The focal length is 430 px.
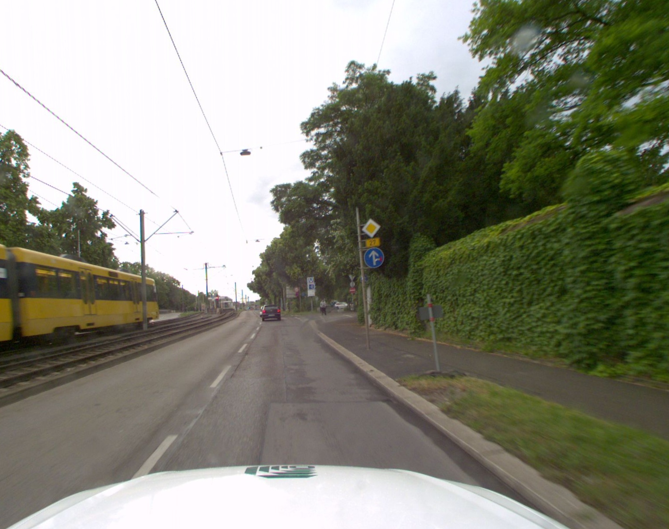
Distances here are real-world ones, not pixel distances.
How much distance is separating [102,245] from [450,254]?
47.3m

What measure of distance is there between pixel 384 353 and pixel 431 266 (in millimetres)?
3954

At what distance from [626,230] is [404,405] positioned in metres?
4.35

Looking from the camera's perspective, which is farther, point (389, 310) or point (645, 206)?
point (389, 310)

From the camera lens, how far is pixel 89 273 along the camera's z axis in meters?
18.4

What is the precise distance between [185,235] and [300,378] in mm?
19273

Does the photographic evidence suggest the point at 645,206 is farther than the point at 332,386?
No

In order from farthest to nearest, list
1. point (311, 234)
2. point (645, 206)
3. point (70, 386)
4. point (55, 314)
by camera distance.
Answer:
1. point (311, 234)
2. point (55, 314)
3. point (70, 386)
4. point (645, 206)

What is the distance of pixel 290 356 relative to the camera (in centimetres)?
1286

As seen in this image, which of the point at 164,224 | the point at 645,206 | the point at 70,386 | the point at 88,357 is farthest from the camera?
the point at 164,224

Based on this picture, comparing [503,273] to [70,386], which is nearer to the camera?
[70,386]

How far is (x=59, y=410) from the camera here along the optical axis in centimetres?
588

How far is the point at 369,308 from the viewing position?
2218 centimetres

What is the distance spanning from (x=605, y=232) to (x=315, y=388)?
17.8 ft

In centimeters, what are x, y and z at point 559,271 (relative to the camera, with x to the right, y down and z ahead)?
(414, 17, 881)

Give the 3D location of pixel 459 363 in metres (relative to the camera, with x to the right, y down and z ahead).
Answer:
(2.50, 2.04, 9.15)

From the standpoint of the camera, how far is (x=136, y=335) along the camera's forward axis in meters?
22.0

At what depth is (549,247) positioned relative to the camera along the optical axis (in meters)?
9.03

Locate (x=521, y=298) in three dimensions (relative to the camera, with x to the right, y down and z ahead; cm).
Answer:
(398, 76, 999)

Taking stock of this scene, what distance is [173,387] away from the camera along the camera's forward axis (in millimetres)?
7838

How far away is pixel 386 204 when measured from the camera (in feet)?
54.9

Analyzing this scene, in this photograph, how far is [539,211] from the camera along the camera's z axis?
32.8 ft

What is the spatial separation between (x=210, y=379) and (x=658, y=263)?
25.5 ft
